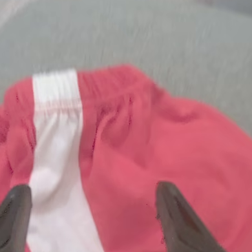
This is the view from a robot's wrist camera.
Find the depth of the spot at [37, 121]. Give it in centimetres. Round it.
around 13 cm

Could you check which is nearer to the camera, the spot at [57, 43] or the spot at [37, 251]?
the spot at [37, 251]

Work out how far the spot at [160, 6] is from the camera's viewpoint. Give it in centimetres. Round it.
around 28 cm

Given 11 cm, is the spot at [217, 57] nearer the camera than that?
no

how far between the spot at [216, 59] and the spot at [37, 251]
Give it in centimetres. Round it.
around 18 cm

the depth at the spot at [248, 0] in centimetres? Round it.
around 47 cm

